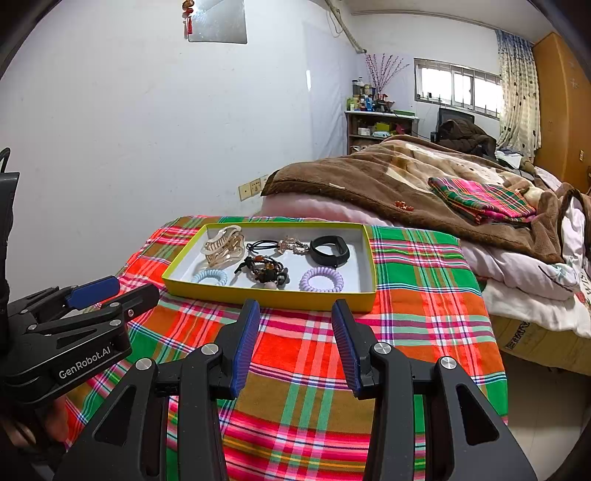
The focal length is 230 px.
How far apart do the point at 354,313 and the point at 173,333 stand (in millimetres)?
218

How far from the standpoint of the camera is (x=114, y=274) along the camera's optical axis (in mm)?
767

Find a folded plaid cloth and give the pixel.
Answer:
(484, 200)

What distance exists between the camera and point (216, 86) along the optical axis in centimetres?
88.6

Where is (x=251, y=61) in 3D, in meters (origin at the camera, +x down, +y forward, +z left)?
(-1.082, 0.971, 0.244)

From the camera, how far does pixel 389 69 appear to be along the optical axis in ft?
5.79

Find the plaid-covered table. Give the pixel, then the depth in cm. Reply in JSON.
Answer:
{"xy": [306, 370], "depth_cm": 19.5}

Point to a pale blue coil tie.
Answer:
(210, 273)

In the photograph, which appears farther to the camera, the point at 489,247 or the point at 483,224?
the point at 483,224

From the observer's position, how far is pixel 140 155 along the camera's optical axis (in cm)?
73.2

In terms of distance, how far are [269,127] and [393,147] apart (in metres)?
0.77

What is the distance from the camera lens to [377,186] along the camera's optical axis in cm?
57.7

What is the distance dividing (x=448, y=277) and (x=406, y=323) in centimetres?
11.7

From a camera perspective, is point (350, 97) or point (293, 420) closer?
point (293, 420)

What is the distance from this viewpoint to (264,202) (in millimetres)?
639

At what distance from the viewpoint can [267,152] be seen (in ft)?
4.42

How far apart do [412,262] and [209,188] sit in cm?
104.7

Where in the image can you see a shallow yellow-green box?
(258,294)

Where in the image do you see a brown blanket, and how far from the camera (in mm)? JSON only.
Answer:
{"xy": [388, 174], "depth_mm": 658}

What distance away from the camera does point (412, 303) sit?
24.4 centimetres

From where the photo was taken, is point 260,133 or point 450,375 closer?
point 450,375

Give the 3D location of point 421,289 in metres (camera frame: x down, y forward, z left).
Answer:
(0.054, 0.262, -0.168)

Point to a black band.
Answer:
(330, 250)
